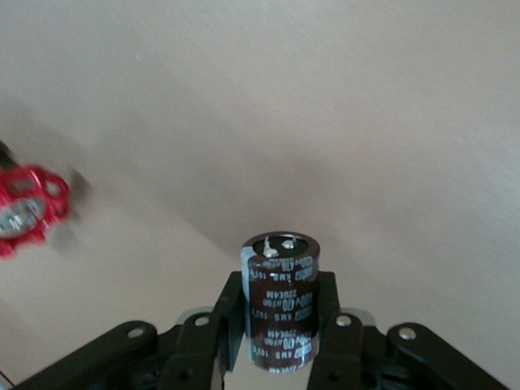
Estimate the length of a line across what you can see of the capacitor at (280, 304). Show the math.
Actual size ~ 5.2 cm
Edge pixels: (280, 232), (280, 372)
Size in pixels = 372 - 232 = 140 px
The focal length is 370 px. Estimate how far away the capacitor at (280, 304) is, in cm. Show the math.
Depth = focal length * actual size / size in pixels = 370 * 5.2 / 140 = 13.7 cm
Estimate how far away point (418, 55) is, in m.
0.167
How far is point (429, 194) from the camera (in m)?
0.181
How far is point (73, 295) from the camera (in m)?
0.223
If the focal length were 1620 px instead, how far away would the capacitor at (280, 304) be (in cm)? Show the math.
Depth = focal length * actual size / size in pixels = 1620 * 5.2 / 140 = 60.2 cm
